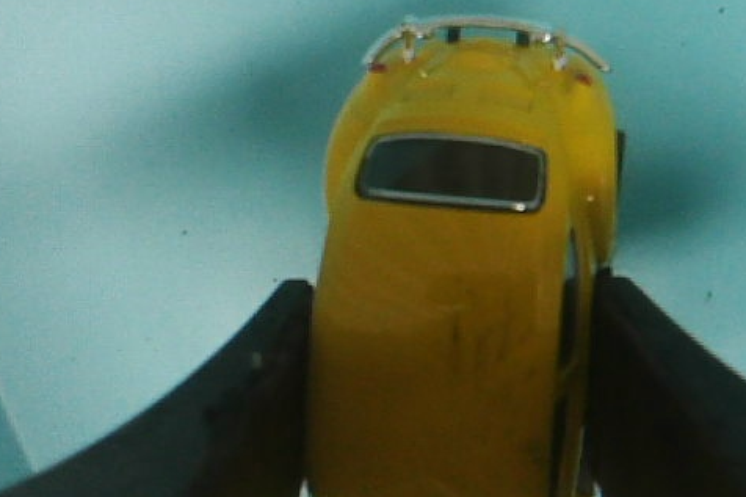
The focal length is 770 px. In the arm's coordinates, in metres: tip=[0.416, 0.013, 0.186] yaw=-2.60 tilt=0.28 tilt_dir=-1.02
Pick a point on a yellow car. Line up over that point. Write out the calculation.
Yellow car: at (472, 179)
Going straight down, the gripper lands at: (451, 375)
Offset right in the image ≈ 0.002 m
Offset up in the image ≈ 0.030 m
Image right, in the arm's axes = (cos(yaw), sin(yaw)) = (cos(-2.60), sin(-2.60)) = (-0.857, -0.516)
Image up, in the arm's axes = (-sin(yaw), cos(yaw)) = (0.516, -0.857)
Move = offset right × image right + offset up × image up = 0.002 × (-0.857, -0.516) + 0.030 × (0.516, -0.857) = (0.014, -0.027) m
Goal = tip + move = (0.416, 0.013) + (0.014, -0.027) = (0.430, -0.014) m
Distance to move = √(0.014² + (-0.027)²) = 0.030 m
Lined up before moving (within 0.02 m)? 0.030 ≥ 0.02, so no
